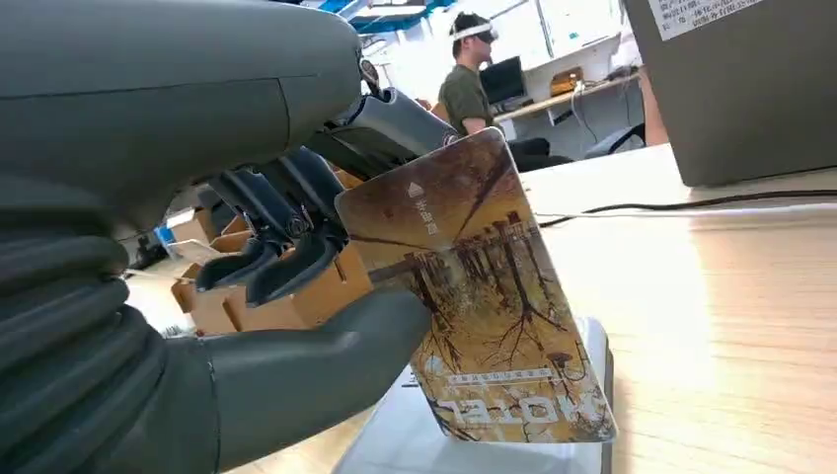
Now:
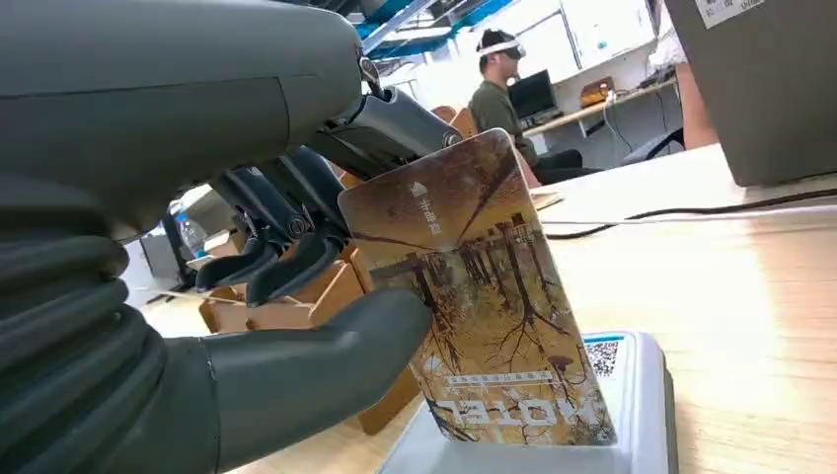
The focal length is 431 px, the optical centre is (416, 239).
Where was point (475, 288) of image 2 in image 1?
moved
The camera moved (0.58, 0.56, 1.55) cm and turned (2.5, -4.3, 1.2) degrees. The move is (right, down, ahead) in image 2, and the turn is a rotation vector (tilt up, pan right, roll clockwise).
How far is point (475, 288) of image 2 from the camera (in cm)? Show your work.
In image 1: it moved, so can't triangulate
Depth ≈ 13.8 cm
